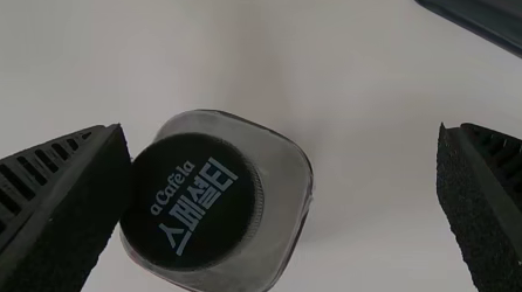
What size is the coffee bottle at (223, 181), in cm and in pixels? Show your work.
True size ≈ 6.1 cm
Opposite edges: (183, 287), (247, 120)
Apparent size = √((247 − 183)² + (287 − 120)²) = 179 px
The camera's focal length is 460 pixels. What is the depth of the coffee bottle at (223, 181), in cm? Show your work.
Depth = focal length × true size / apparent size = 460 × 6.1 / 179 = 15.7 cm
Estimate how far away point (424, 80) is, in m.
0.31
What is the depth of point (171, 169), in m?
0.12
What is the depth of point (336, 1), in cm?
31.1
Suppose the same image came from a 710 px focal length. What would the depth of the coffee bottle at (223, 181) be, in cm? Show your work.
Depth = focal length × true size / apparent size = 710 × 6.1 / 179 = 24.2 cm
